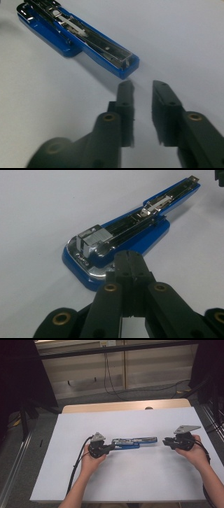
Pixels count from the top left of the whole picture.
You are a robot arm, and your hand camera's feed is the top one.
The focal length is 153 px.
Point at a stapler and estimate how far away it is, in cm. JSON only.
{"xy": [85, 38], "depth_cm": 15.7}
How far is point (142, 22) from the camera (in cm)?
22.4
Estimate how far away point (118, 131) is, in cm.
6.1
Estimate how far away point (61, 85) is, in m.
0.165
